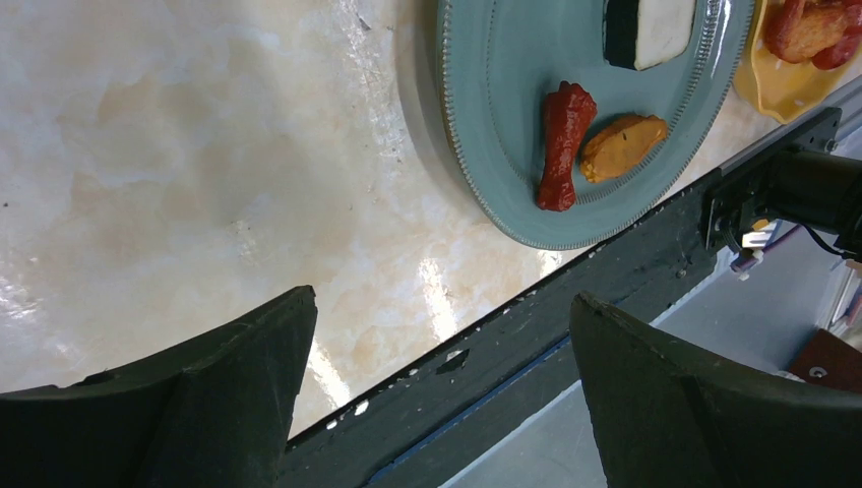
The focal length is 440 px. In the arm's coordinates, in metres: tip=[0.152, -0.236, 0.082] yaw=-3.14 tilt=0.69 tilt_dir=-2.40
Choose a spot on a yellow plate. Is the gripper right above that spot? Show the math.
Yellow plate: pixel (782, 86)
Going straight down, the gripper lands at: (357, 230)
Gap right in the picture ≈ 0.350 m
Gap up in the picture ≈ 0.053 m
Picture right, in the arm's axes = (cos(yaw), sin(yaw)) = (cos(-3.14), sin(-3.14)) = (-1.000, -0.002)
Picture up, in the arm's axes = (-sin(yaw), cos(yaw)) = (0.002, -1.000)
Move = gap right × picture right + gap up × picture up = 0.350 × (-1.000, -0.002) + 0.053 × (0.002, -1.000) = (-0.350, -0.054) m
Goal = tip + move = (0.152, -0.236) + (-0.350, -0.054) = (-0.198, -0.290) m
Distance to move = √((-0.350)² + (-0.054)²) = 0.354 m
Lined up (within 0.02 m)? 0.354 ≥ 0.02, so no
